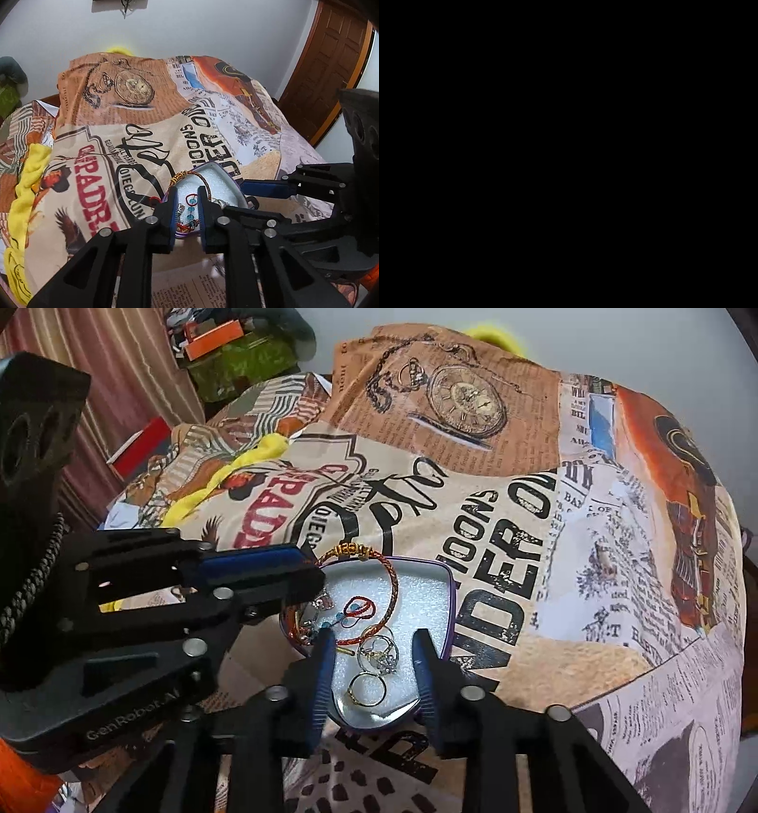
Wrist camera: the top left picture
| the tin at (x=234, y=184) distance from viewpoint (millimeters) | 178 |
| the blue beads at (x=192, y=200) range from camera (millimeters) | 166 |
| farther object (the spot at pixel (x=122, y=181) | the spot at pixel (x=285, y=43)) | spot at pixel (x=285, y=43) |
